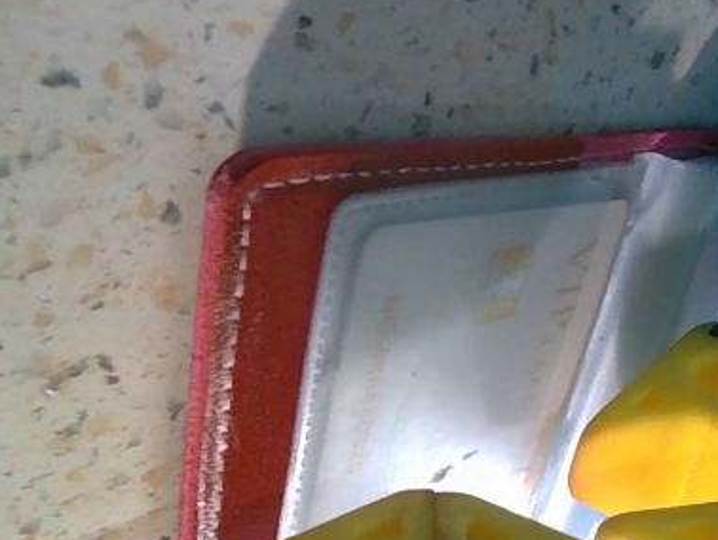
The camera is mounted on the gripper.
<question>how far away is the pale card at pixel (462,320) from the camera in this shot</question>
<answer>The pale card at pixel (462,320) sits about 0.102m away.</answer>
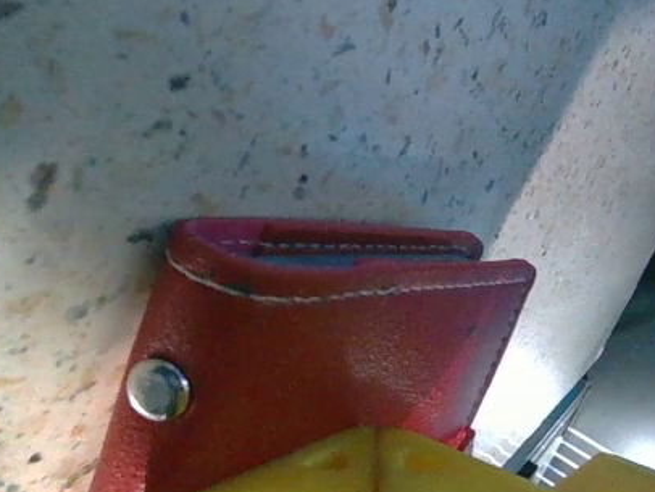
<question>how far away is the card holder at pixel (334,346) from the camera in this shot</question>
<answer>The card holder at pixel (334,346) sits about 0.077m away.</answer>
